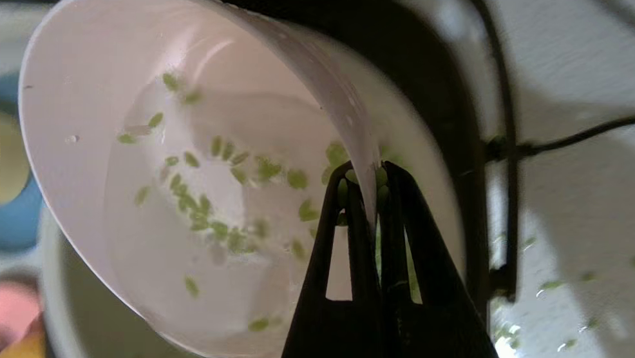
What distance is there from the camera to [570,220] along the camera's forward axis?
0.317 metres

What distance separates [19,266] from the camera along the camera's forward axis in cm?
48.2

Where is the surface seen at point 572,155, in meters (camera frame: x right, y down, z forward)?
(0.201, -0.019, 0.318)

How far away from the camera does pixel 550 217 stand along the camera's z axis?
322mm

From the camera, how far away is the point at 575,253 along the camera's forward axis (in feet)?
1.030

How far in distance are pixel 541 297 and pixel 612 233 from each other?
0.236 ft

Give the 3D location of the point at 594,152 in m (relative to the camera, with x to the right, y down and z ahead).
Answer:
(0.215, -0.021, 0.313)

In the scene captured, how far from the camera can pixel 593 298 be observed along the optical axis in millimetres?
308

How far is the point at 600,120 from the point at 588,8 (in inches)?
3.37

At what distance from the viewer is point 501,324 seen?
328mm

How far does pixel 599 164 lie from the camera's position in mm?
312

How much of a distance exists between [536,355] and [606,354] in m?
0.050

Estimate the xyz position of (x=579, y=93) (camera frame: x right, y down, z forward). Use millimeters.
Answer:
(203, -66, 315)

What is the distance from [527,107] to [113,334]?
0.329 m

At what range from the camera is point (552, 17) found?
1.037ft

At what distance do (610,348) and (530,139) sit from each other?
0.562 feet

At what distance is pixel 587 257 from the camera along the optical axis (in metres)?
0.311

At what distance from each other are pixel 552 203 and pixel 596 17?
0.145 meters
